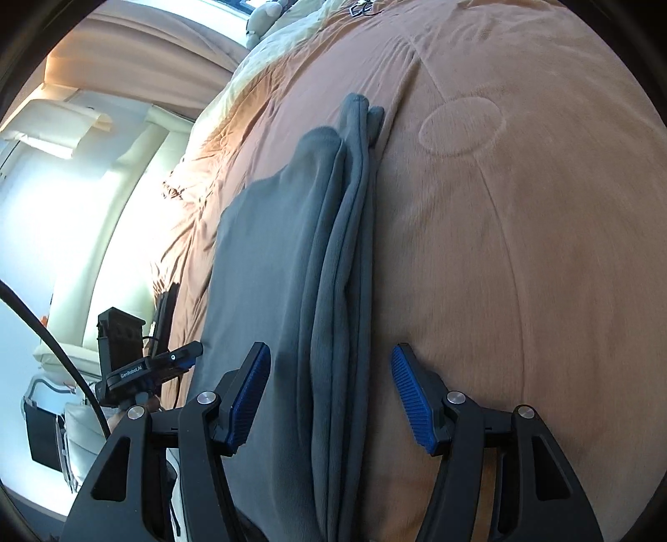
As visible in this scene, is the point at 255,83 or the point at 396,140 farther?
the point at 255,83

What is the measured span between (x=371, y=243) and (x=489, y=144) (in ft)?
0.266

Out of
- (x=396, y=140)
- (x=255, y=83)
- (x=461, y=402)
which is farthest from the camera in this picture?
(x=255, y=83)

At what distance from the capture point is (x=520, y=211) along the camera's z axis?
0.277 feet

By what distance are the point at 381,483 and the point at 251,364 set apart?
80mm

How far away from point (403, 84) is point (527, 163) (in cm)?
13.1

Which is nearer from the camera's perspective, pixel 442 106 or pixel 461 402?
pixel 461 402

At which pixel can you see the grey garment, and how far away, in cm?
(333,259), 12.5 cm

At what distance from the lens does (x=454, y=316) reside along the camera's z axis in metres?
0.098

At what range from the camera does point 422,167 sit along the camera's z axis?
0.424ft

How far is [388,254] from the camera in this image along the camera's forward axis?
0.433 feet

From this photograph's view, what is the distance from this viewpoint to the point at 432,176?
0.401 ft

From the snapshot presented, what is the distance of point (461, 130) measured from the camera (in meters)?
0.114

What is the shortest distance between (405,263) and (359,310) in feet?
0.103

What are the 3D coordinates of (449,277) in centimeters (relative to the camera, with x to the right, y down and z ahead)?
(4.9, -0.3, 10.5)

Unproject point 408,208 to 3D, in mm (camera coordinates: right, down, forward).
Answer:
(39, -38, 129)

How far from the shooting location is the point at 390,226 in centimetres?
13.5

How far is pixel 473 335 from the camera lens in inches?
3.53
